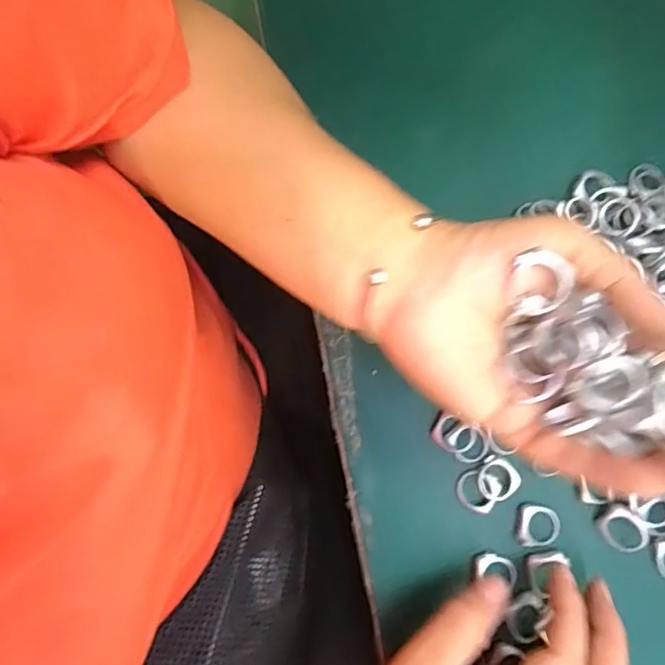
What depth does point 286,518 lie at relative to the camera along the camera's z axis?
40.8 centimetres

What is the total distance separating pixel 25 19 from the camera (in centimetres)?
17.4

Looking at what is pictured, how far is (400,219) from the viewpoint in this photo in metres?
0.21

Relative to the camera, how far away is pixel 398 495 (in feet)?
1.07

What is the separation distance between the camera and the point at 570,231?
0.637ft

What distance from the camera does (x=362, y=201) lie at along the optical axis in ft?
0.70

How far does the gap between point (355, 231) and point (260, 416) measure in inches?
9.56

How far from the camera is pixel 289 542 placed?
0.41 metres

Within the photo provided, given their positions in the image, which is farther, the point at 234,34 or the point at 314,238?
the point at 234,34

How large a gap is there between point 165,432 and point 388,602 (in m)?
0.16

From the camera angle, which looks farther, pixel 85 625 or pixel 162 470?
pixel 162 470

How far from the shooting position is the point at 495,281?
0.637ft

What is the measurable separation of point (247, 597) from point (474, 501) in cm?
16.8

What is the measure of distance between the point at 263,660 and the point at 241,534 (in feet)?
0.24

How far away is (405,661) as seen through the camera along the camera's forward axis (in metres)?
0.27

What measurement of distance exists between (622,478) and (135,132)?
0.776 ft

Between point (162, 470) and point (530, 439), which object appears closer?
point (530, 439)

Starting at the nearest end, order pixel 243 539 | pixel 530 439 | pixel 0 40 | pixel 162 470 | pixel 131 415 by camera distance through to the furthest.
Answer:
pixel 0 40
pixel 530 439
pixel 131 415
pixel 162 470
pixel 243 539

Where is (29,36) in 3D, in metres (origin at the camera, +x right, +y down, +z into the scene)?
(-0.099, -0.099, 0.177)

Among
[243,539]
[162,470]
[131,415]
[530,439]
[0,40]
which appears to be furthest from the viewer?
[243,539]

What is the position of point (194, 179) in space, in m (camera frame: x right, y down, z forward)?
(-0.059, -0.069, 0.236)

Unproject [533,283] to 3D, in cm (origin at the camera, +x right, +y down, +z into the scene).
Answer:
(7.5, -1.9, 19.5)

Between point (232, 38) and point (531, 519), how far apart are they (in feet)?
0.96
